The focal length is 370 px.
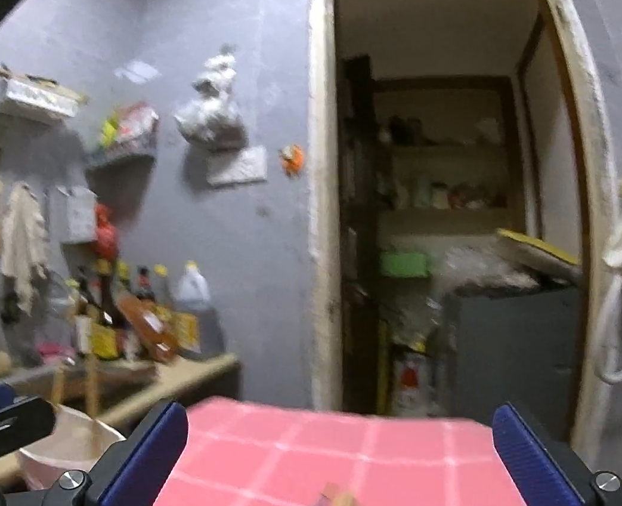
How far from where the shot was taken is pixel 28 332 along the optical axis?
79.6cm

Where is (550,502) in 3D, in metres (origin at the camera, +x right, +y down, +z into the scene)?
(0.057, 0.058, 0.058)

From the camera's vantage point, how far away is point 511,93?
1.792m

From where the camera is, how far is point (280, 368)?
918 mm

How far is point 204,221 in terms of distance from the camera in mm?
990

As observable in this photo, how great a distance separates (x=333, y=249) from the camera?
0.918 metres

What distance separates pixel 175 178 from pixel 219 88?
29.7cm

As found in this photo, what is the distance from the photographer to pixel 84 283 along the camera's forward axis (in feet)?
2.984

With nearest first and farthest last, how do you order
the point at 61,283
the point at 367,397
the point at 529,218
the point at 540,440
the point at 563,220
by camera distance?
the point at 540,440
the point at 61,283
the point at 563,220
the point at 367,397
the point at 529,218

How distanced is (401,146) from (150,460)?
7.174ft

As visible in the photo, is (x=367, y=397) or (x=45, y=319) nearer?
(x=45, y=319)

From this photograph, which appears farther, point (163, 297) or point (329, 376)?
point (163, 297)

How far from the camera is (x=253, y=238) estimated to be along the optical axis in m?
0.944

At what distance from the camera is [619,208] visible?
2.104 feet

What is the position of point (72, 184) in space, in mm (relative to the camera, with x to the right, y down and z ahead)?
(-762, -239, 981)

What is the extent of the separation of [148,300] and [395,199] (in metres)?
1.542

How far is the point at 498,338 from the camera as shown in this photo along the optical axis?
1069 millimetres

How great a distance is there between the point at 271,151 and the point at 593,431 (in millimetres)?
1116

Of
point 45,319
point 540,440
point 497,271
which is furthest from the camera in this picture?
point 497,271

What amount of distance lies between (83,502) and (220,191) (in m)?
0.965

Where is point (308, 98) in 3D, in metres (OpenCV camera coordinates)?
(-0.013, -0.408, 0.905)

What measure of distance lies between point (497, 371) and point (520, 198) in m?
1.156

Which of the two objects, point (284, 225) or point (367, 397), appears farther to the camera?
point (367, 397)
